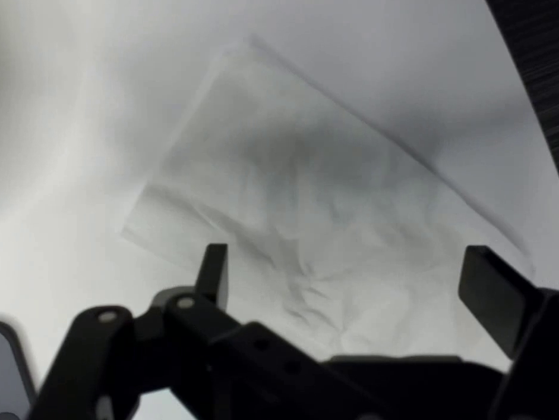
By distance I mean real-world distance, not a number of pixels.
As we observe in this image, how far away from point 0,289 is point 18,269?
1.2 cm

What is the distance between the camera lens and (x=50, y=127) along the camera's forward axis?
0.193 metres

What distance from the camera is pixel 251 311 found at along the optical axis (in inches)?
8.95

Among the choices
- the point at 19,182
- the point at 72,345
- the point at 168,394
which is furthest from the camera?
the point at 168,394

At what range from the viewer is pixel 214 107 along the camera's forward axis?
0.679 feet

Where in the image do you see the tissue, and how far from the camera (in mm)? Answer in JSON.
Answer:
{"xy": [340, 209], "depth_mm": 229}

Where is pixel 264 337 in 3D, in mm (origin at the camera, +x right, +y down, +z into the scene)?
(-3, 27, 94)

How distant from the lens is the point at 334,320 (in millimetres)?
238

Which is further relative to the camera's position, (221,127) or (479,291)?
(221,127)

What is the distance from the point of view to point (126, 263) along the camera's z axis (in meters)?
0.210

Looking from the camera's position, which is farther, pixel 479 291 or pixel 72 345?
pixel 479 291

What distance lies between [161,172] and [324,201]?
0.274 ft

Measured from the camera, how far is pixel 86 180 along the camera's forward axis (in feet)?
0.656

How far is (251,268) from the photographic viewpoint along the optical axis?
223mm

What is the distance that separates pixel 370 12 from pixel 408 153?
2.85 inches

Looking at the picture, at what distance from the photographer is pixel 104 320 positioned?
0.103 m

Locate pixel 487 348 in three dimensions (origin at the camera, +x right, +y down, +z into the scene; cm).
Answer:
(12.2, 8.1, 26.2)

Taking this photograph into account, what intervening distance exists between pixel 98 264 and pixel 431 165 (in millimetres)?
178
